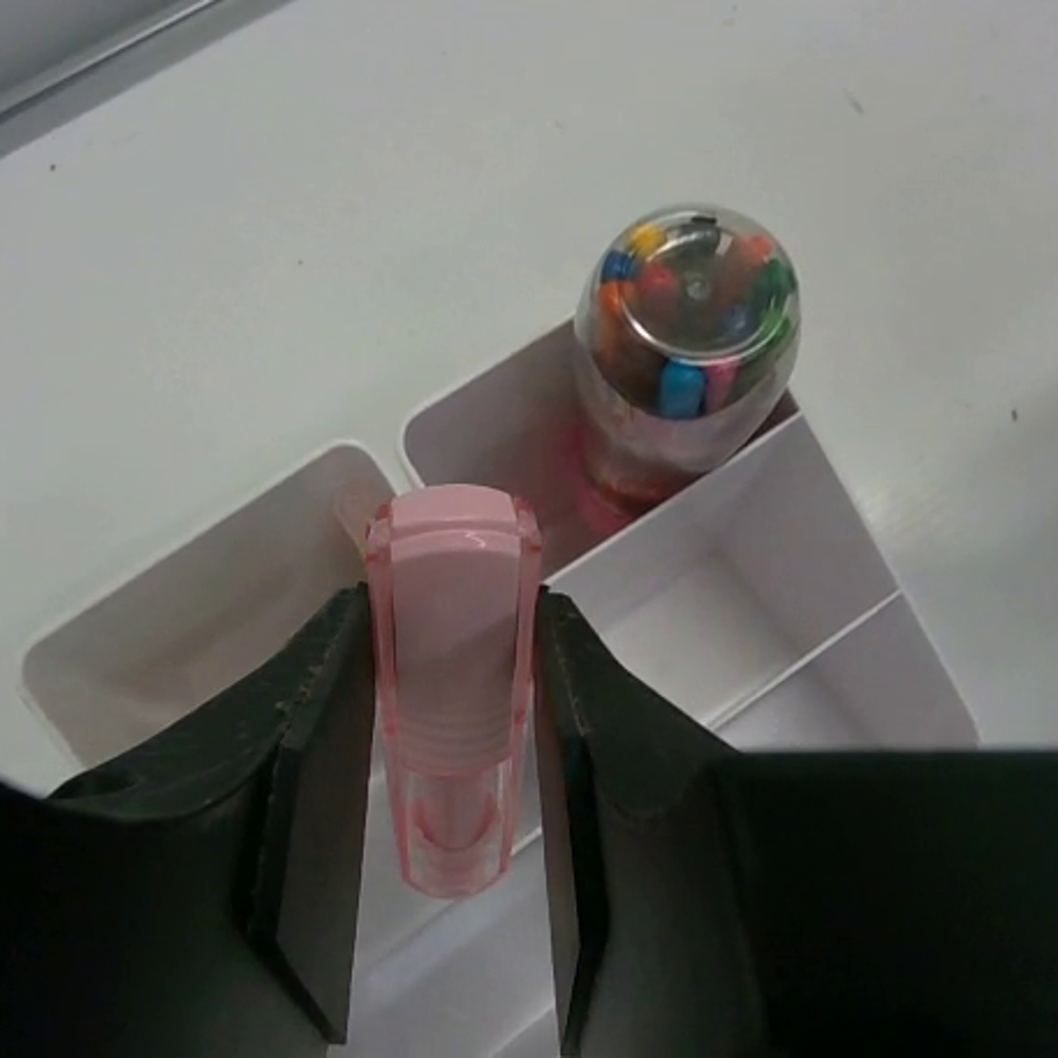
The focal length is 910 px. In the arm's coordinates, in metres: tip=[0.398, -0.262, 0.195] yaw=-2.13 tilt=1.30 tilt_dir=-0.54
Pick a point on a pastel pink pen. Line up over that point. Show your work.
Pastel pink pen: at (450, 684)
Spot straight below the gripper: (456, 616)
Error right in the image ≈ 0.000 m
Error up in the image ≈ -0.012 m
Image right, in the arm's axes = (cos(yaw), sin(yaw)) = (cos(-2.13), sin(-2.13)) = (-0.531, -0.848)
Image up, in the arm's axes = (-sin(yaw), cos(yaw)) = (0.848, -0.531)
Move = error right × image right + error up × image up = 0.000 × (-0.531, -0.848) + (-0.012) × (0.848, -0.531) = (-0.010, 0.006) m
Target = tip + move = (0.398, -0.262) + (-0.010, 0.006) = (0.388, -0.256) m
Length of the move = √((-0.010)² + 0.006²) = 0.012 m
Lined up before the move (within 0.02 m)? 0.012 < 0.02, so yes
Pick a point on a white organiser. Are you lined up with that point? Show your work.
White organiser: at (836, 538)
Spot straight below the gripper: (456, 616)
Error right in the image ≈ 0.097 m
Error up in the image ≈ 0.050 m
Image right, in the arm's axes = (cos(yaw), sin(yaw)) = (cos(-2.13), sin(-2.13)) = (-0.531, -0.848)
Image up, in the arm's axes = (-sin(yaw), cos(yaw)) = (0.848, -0.531)
Move = error right × image right + error up × image up = 0.097 × (-0.531, -0.848) + 0.050 × (0.848, -0.531) = (-0.009, -0.109) m
Target = tip + move = (0.398, -0.262) + (-0.009, -0.109) = (0.389, -0.371) m
Length of the move = √((-0.009)² + (-0.109)²) = 0.109 m
Lined up (within 0.02 m)? 0.109 ≥ 0.02, so no
